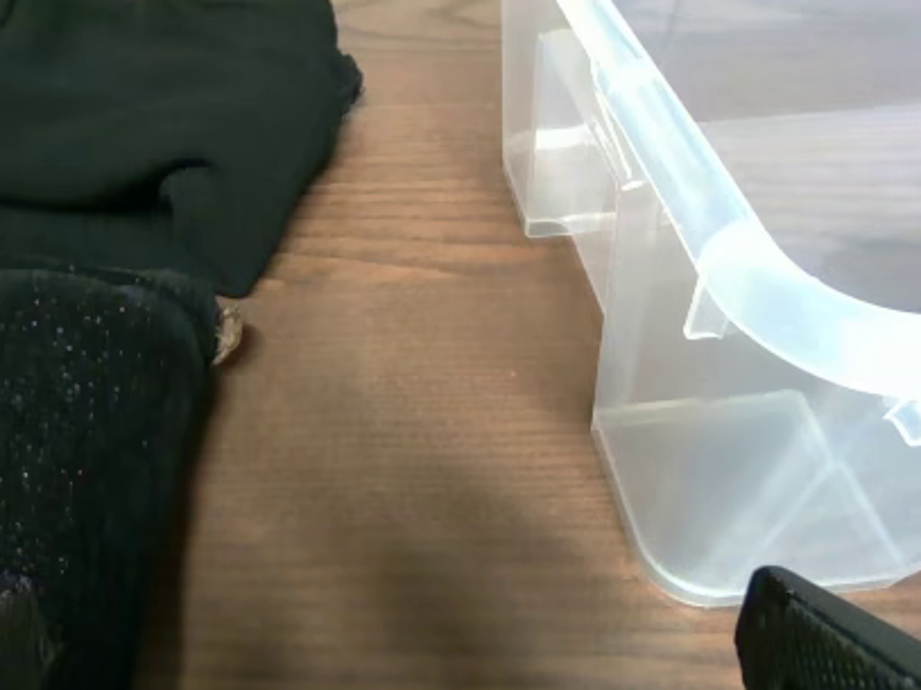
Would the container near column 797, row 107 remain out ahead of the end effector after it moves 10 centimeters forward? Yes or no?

yes

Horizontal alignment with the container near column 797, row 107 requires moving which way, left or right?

right

